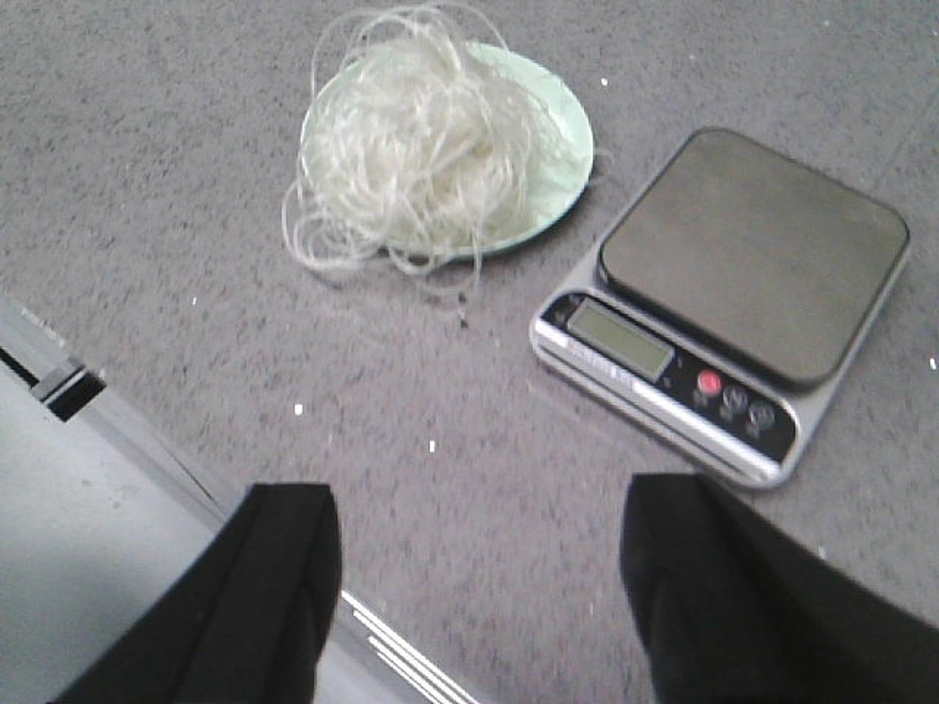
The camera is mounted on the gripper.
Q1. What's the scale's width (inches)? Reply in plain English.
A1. The real-world width of the scale is close to 5.5 in.

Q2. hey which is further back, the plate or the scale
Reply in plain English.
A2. Comparing the plate with the scale, the object at greater depth is the plate.

